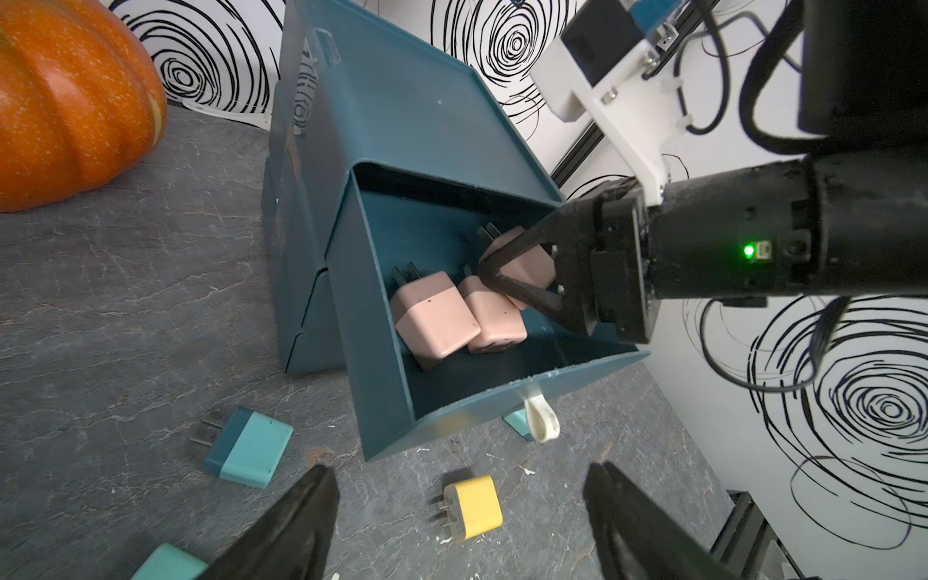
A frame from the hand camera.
how far is the dusty pink plug at x=494, y=311 off the gripper centerline, left or right? No need to be exact. 0.02 metres right
Left or right of the claw is the teal plug at x=243, y=457? left
How far forward is the dusty pink plug at x=494, y=311, measured from the fingertips along where the gripper points? No need to be exact. 0.13 metres
